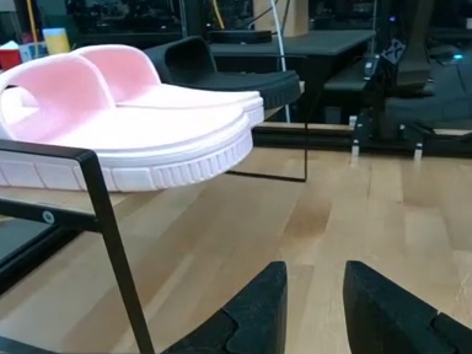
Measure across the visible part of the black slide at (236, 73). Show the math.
True span ≈ 16.1 cm
Edges: (145, 50), (300, 90)
Span in pixels = √((300 − 145)² + (90 − 50)²) = 160 px
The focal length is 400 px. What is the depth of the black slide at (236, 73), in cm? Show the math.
Depth = focal length × true span / span in pixels = 400 × 16.1 / 160 = 40.3 cm
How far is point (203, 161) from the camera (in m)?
0.22
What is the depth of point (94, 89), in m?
0.30
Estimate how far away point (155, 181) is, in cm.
22.2
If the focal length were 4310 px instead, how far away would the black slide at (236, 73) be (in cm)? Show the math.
Depth = focal length × true span / span in pixels = 4310 × 16.1 / 160 = 433.7 cm
